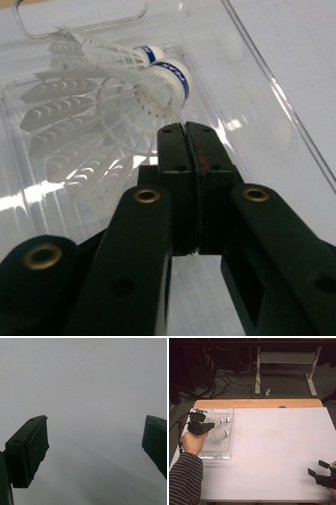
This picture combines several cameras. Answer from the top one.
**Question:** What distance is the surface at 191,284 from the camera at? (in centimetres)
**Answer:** It's roughly 19.3 cm from the lens.

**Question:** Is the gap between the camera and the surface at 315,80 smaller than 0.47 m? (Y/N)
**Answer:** Y

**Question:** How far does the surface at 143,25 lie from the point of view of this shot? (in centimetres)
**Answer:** About 26.7 cm from the camera.

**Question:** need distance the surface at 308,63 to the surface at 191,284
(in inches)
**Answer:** About 8.7 in, straight-line.

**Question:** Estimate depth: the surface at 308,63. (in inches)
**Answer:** Close to 10.8 in.

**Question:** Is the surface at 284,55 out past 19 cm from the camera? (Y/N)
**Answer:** Y

